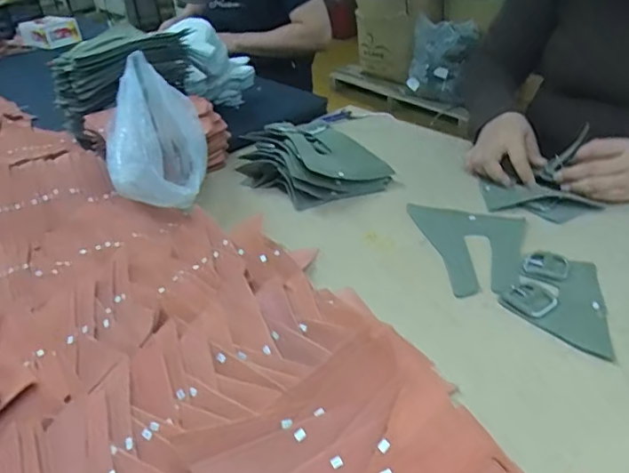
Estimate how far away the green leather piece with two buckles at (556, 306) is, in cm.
56.8
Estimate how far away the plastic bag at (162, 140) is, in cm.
74.6
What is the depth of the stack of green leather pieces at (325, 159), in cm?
80.3
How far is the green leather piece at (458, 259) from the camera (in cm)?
66.9
